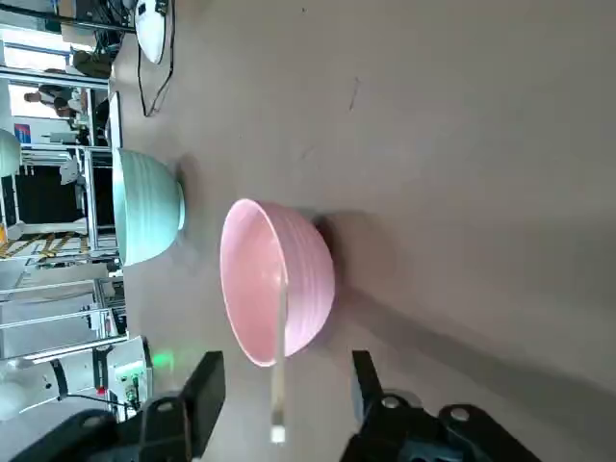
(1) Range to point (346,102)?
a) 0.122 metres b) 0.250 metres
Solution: b
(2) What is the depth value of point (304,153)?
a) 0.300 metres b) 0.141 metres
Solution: a
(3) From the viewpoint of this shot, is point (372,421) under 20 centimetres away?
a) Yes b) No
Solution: a
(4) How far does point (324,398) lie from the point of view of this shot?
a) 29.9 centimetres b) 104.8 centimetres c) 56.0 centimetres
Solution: a
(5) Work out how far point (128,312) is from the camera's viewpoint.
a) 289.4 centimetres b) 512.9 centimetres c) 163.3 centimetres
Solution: c
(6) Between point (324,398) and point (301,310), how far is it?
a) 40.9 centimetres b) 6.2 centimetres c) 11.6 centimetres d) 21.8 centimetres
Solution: c
